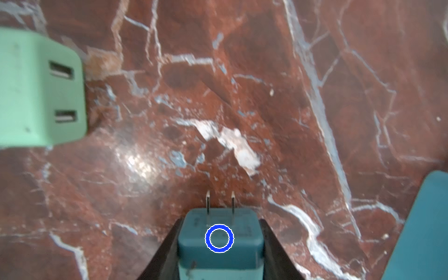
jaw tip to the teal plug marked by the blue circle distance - 1.0 inches
